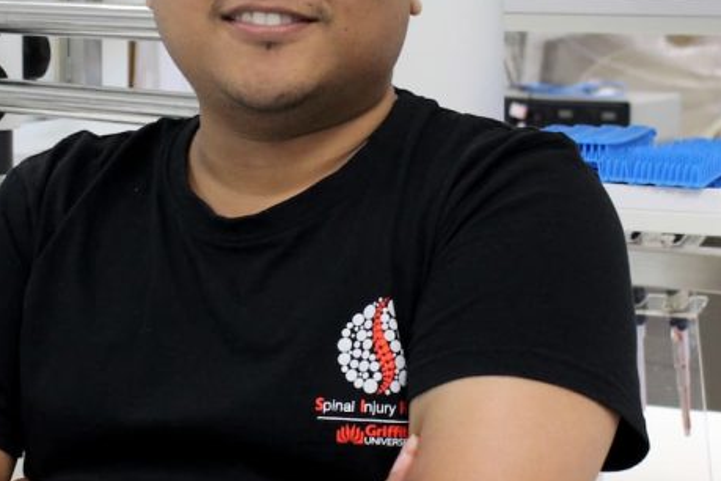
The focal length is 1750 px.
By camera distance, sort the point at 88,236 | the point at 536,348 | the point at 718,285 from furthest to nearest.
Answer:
the point at 718,285 → the point at 88,236 → the point at 536,348

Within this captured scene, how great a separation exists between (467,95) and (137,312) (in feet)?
1.58

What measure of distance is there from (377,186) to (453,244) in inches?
3.9

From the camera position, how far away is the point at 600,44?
591 centimetres

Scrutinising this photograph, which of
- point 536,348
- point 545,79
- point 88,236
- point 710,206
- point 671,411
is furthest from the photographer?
point 545,79

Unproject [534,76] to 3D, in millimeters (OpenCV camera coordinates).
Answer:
(595, -560, 6010)

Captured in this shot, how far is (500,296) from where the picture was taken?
4.02ft

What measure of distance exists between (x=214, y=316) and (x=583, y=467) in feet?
1.00

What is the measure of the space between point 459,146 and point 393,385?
198 mm

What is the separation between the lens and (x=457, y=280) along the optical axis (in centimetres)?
125

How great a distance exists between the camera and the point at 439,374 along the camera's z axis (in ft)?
3.99

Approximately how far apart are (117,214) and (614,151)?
2.31 feet

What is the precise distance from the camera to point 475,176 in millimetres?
1303

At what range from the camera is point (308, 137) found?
1.41m

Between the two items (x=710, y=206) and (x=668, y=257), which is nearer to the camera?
(x=710, y=206)

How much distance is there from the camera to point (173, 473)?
1323 mm

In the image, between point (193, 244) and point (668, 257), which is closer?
point (193, 244)

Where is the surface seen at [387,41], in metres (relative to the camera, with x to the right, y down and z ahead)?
(0.02, -0.15, 1.37)

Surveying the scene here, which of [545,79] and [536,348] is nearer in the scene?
[536,348]

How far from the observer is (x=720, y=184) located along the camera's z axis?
1.90 m

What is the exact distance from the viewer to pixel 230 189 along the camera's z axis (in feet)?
4.68

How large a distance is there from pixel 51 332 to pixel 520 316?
0.40 m

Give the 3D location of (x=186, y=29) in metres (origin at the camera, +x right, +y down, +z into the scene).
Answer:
(-0.14, -0.17, 1.37)
